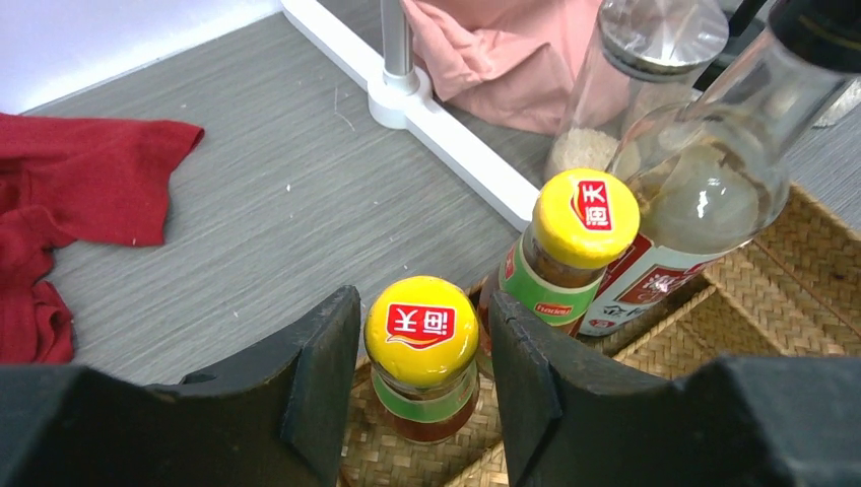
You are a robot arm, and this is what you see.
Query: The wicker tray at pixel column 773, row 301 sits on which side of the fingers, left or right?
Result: Right
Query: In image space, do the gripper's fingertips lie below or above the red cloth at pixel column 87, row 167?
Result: Below
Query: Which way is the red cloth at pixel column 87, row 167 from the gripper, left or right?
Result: Left
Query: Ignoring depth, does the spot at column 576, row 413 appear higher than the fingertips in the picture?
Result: No
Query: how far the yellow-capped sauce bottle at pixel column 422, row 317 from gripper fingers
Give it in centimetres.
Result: 2.7 cm
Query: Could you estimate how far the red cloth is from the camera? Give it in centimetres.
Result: 34.2 cm
